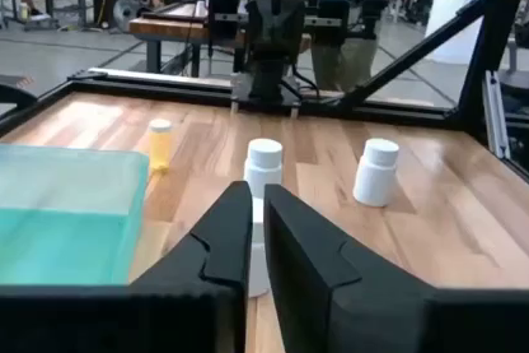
If a laser pointer held at the small yellowish bottle at x=159, y=125 put its dot on the white bottle at x=374, y=187, in which direction across the image was it shining, left or right?
right
Which way should I push the white bottle at x=374, y=187 to get it closer to the small yellowish bottle at x=159, y=125: right or left, from the camera's view?
left
